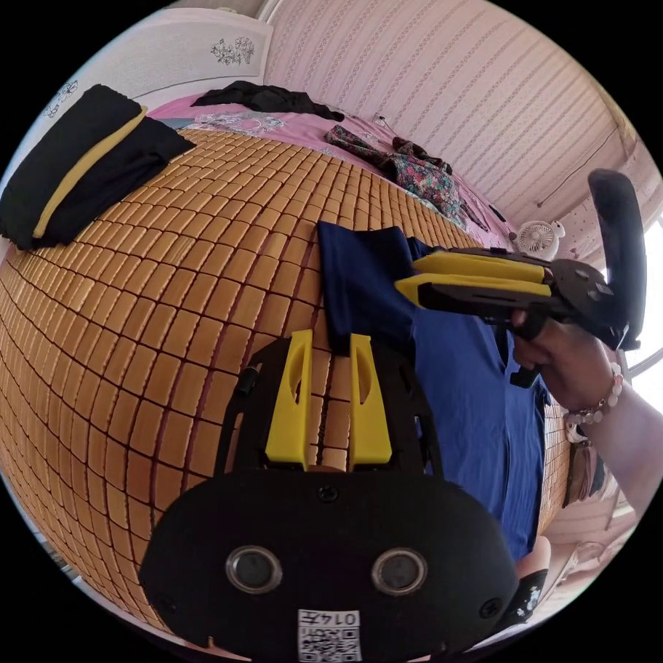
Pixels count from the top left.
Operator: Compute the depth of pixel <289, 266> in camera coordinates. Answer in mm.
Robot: Approx. 197 mm
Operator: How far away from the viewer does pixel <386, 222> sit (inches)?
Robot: Approx. 11.9 in
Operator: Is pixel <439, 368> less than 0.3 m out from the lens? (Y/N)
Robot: Y
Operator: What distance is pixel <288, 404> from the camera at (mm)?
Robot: Approx. 77 mm
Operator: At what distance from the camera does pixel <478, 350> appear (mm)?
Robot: Approx. 252 mm
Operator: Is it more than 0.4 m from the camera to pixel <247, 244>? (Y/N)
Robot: N
